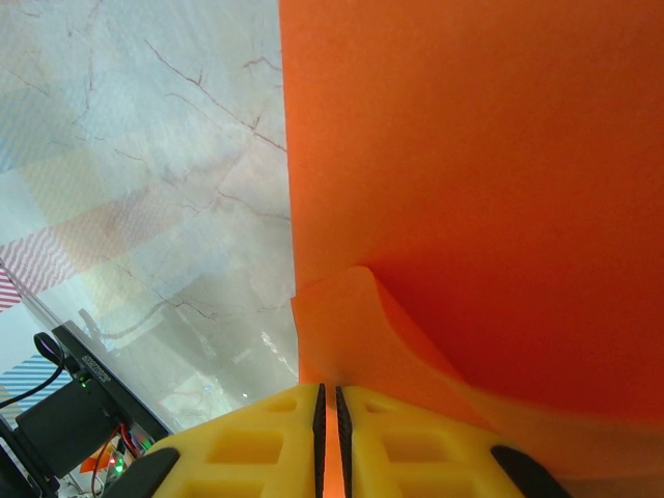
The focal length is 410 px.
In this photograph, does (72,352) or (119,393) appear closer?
(119,393)

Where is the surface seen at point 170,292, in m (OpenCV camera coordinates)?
(-0.053, 0.014, 0.139)

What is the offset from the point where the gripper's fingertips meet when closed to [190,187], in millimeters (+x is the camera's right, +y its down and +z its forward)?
(-33, -50, 1)

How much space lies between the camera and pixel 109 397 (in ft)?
1.09

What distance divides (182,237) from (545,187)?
3.61 inches

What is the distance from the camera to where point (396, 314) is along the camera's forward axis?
0.225 feet

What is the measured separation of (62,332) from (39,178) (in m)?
0.27

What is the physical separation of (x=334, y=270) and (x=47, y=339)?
433 mm

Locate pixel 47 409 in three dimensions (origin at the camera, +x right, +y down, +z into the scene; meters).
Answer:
(-0.224, 0.127, 0.324)

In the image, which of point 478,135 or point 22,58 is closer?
point 478,135

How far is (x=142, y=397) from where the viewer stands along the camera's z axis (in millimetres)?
291

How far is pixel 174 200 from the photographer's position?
10.3 centimetres

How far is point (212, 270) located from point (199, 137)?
3.9 centimetres

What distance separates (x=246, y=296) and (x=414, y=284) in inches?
2.05

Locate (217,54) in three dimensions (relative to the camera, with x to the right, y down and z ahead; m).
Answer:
(-0.018, -0.032, 0.067)

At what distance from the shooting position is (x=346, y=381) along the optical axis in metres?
0.09

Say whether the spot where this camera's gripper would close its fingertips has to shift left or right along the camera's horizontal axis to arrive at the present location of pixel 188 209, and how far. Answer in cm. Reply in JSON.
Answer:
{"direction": "left", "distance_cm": 3.6}

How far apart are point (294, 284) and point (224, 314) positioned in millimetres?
41

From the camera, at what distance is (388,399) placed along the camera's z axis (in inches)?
3.09

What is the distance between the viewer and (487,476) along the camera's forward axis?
54 millimetres

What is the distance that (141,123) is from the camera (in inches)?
3.74

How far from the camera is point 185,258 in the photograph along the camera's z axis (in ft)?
0.38

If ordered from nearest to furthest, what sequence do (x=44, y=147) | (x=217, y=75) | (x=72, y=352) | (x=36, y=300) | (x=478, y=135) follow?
(x=478, y=135) < (x=217, y=75) < (x=44, y=147) < (x=72, y=352) < (x=36, y=300)

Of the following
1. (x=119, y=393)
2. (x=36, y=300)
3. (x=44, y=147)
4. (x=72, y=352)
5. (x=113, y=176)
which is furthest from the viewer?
(x=36, y=300)

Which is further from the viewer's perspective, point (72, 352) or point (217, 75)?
point (72, 352)

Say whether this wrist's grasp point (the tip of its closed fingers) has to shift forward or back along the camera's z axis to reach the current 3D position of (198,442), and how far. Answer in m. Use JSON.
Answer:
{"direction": "back", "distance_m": 0.029}

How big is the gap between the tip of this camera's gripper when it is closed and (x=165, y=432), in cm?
26.0
